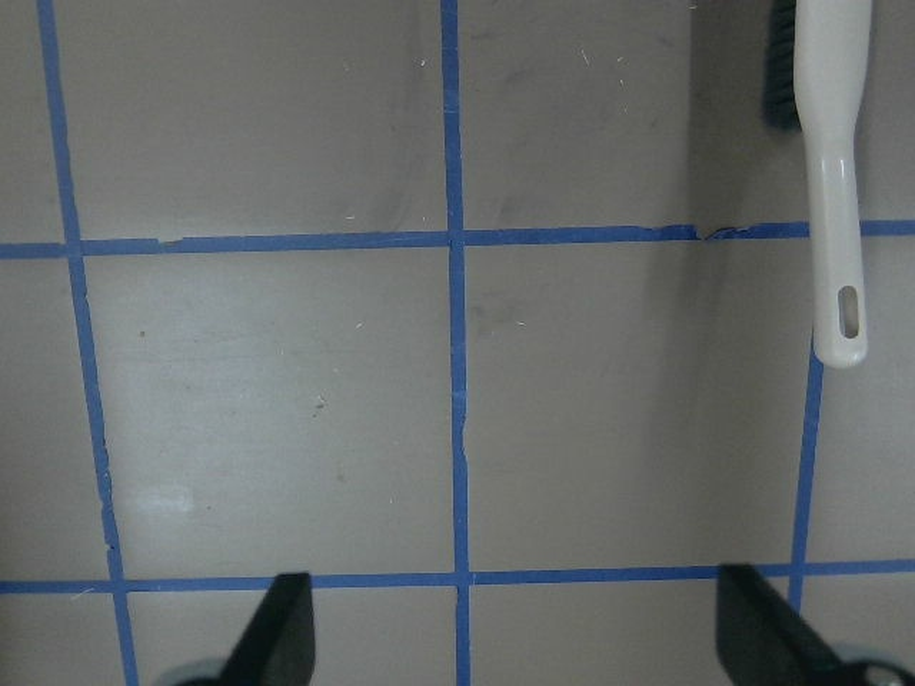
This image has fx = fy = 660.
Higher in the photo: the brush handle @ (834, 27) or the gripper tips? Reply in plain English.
In the photo, the brush handle @ (834, 27) appears higher than the gripper tips.
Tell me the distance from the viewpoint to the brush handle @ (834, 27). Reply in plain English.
The z-distance from the camera to the brush handle @ (834, 27) is 13.8 in.
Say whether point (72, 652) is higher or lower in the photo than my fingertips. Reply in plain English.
Point (72, 652) is lower in the photo.
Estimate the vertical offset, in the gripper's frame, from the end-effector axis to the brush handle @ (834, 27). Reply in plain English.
The TCP, moving up or down in the tool frame to center on the brush handle @ (834, 27), needs to go 8.1 in up.
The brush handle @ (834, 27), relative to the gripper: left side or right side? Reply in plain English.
Horizontally, the brush handle @ (834, 27) is offset from the gripper to the right.
